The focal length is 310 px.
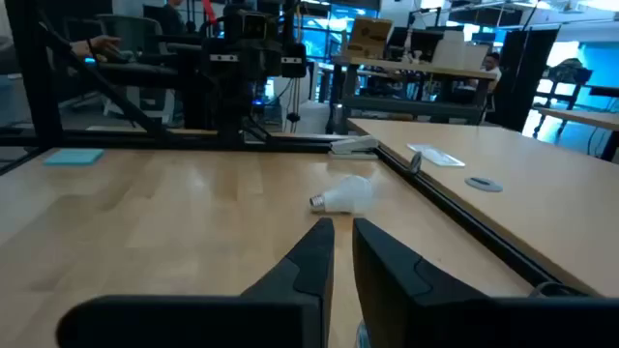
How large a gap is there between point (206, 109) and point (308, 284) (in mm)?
701

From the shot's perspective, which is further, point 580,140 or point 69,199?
point 580,140

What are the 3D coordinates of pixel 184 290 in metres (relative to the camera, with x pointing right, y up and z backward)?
(-0.126, -0.114, -0.308)

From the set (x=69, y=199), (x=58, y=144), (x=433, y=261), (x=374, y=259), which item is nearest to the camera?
(x=374, y=259)

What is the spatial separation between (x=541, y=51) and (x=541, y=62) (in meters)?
0.117

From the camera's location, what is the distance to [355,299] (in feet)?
1.042

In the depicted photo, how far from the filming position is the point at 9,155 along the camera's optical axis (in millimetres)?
591

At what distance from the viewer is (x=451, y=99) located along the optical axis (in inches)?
112.87

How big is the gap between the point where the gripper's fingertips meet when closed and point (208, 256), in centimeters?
29.2

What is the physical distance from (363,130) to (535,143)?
59.2 cm

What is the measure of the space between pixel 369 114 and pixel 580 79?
355.2cm

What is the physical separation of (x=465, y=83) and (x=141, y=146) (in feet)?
9.170

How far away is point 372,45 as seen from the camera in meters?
2.292

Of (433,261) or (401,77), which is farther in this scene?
(401,77)

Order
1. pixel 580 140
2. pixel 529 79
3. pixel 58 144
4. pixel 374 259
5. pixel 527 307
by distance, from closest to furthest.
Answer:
pixel 527 307, pixel 374 259, pixel 58 144, pixel 580 140, pixel 529 79

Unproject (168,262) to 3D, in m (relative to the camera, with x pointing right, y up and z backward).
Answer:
(-0.157, -0.097, -0.343)

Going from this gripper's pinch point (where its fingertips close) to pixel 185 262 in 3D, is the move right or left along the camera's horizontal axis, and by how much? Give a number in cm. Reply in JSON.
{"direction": "left", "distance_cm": 15.0}

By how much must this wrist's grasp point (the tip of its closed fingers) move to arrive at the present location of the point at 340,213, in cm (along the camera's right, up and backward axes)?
(3.4, -4.1, -37.8)

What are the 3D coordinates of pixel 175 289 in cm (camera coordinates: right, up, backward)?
(-13.5, -11.4, -30.8)

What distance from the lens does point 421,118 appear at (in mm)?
2573

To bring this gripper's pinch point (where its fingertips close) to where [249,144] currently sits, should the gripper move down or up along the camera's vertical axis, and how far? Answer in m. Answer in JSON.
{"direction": "up", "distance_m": 0.086}

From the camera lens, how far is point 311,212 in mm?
479

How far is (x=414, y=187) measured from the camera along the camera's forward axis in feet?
1.983

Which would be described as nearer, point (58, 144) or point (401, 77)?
point (58, 144)

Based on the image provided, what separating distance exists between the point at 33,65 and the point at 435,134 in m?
1.032

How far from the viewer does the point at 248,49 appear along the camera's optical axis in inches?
19.23

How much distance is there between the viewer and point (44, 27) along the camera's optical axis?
21.96 inches
